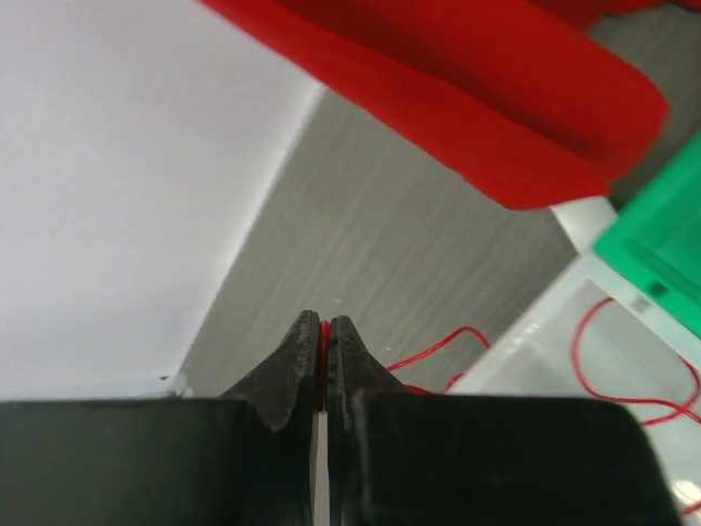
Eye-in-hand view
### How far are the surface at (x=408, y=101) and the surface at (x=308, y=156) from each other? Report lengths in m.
~0.370m

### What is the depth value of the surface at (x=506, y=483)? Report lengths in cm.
Maybe 3.1cm.

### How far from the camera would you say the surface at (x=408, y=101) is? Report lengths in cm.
The depth is 13.0cm.

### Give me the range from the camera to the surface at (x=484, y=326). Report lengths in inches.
Looks like 14.1in.

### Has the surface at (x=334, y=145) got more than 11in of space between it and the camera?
Yes

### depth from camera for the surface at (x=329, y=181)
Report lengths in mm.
The surface at (x=329, y=181) sits about 469mm away.

